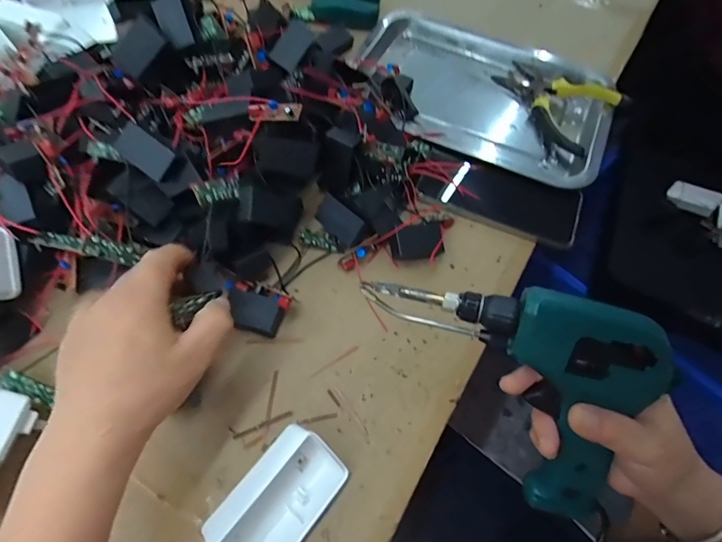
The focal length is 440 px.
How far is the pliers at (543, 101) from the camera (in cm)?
51.6
